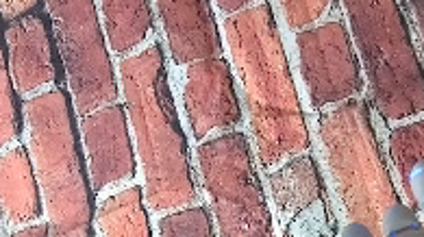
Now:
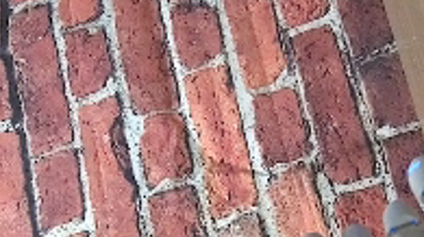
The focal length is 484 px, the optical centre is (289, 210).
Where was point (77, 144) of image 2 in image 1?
[121, 99]
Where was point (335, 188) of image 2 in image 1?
[390, 123]
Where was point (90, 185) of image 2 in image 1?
[138, 140]
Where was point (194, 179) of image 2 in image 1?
[242, 125]
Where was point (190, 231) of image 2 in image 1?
[241, 179]
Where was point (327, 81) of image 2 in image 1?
[374, 11]
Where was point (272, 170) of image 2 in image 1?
[322, 110]
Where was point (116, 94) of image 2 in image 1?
[156, 45]
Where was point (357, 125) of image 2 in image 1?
[409, 55]
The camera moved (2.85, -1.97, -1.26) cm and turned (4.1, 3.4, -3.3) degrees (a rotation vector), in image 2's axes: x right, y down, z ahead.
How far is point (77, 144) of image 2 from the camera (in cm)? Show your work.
Same point in image 1: (121, 99)
Lens distortion: small, but non-square pixels can throw off triangulation
Depth by eye ≈ 60.0 cm
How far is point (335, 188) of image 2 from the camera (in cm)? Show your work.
Same point in image 1: (390, 123)
Lens distortion: small, but non-square pixels can throw off triangulation
Depth by eye ≈ 54.7 cm
